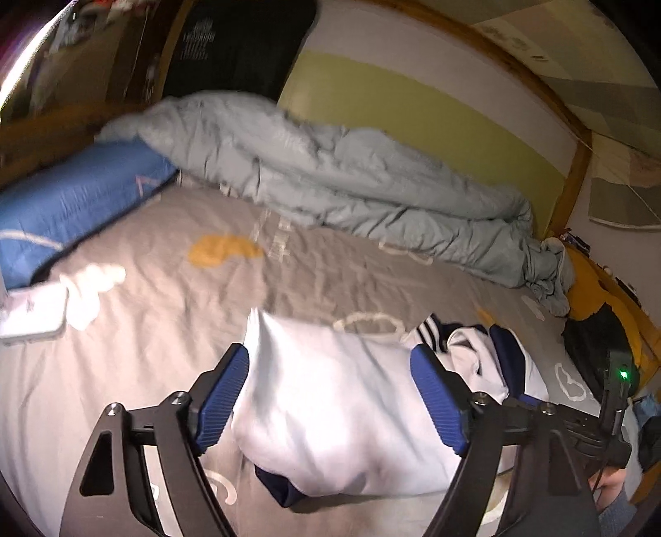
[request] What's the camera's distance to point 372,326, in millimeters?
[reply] 378 mm.
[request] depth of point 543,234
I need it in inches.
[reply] 40.3 in.
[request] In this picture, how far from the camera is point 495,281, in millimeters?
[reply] 669 mm.
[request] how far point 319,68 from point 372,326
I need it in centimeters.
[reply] 93.3 cm.
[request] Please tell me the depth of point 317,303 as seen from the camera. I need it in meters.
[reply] 0.381 m.
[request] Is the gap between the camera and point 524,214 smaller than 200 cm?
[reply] Yes.
